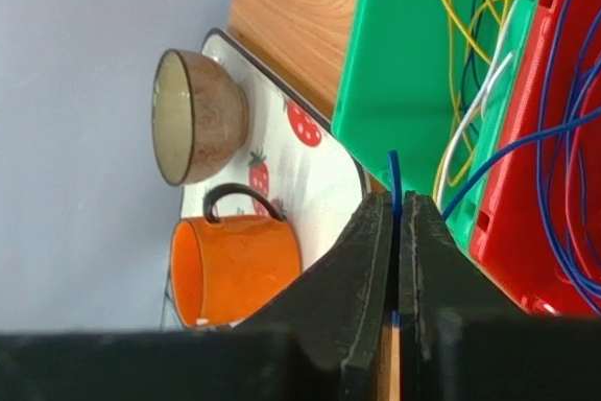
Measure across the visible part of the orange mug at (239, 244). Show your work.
True size ≈ 11.6 cm
Edge pixels: (173, 297), (281, 212)
Size in the image = √((281 − 173)² + (297 − 212)²) = 137 px
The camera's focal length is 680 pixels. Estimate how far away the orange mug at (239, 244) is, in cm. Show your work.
Distance = focal length × true size ÷ size in the image = 680 × 11.6 ÷ 137 = 57.6 cm
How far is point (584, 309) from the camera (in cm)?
27.6
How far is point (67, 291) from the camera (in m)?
0.812
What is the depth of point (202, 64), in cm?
61.0
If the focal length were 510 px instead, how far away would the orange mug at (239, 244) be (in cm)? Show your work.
Distance = focal length × true size ÷ size in the image = 510 × 11.6 ÷ 137 = 43.2 cm
